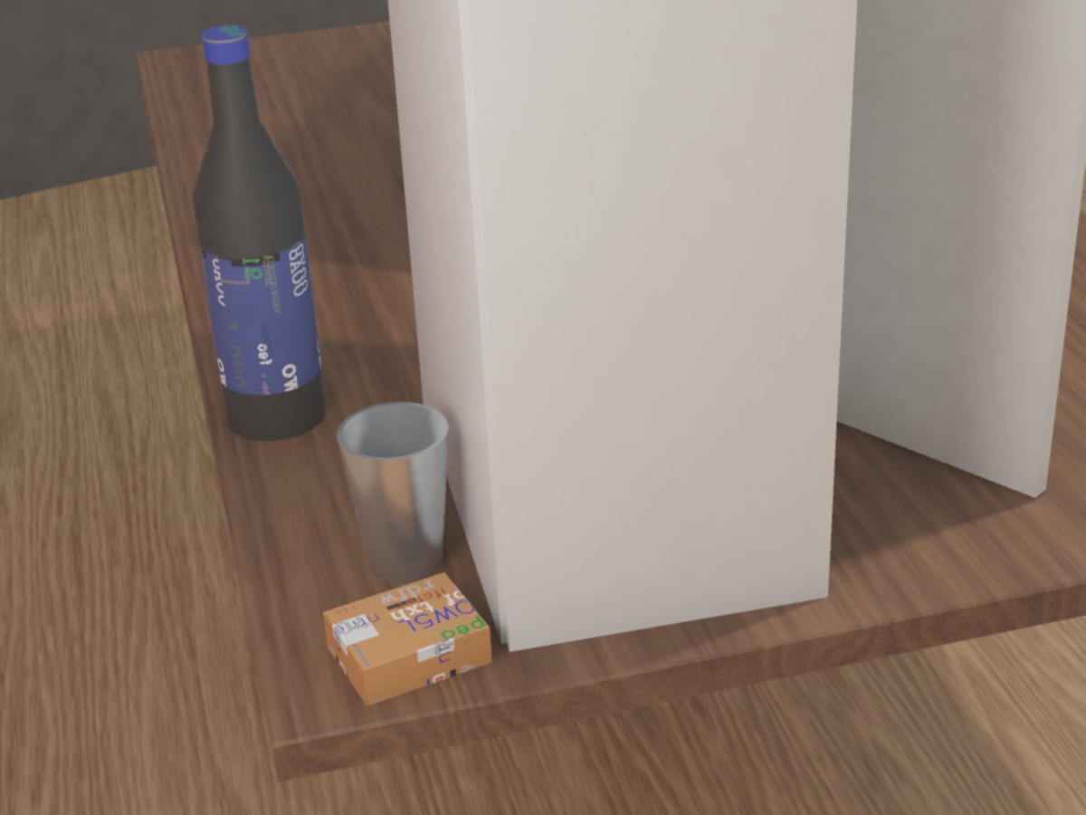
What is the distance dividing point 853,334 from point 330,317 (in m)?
0.459

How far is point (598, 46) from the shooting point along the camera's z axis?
92.2 cm

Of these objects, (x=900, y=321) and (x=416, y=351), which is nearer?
(x=900, y=321)

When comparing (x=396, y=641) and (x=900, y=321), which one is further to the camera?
(x=900, y=321)

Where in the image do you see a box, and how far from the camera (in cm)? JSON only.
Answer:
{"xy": [407, 638], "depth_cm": 107.3}

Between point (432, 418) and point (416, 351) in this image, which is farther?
point (416, 351)

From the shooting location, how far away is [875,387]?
1278 mm

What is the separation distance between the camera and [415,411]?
1.167 m

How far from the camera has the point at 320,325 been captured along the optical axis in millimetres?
1487

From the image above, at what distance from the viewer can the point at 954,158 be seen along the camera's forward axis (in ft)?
3.786

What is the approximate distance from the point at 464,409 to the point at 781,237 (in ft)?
0.781

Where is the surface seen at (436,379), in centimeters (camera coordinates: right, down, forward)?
(-7.4, -1.9, 125.1)

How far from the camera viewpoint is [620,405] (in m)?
1.033

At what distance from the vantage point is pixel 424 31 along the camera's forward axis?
1.045 meters

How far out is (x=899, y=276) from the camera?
4.013 ft

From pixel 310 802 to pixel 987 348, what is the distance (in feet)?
3.387

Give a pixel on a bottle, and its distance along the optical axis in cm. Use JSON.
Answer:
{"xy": [254, 259], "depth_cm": 125.5}

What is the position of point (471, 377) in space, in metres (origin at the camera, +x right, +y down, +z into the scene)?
(-0.042, -0.018, 1.064)

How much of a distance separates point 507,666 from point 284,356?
0.329 m
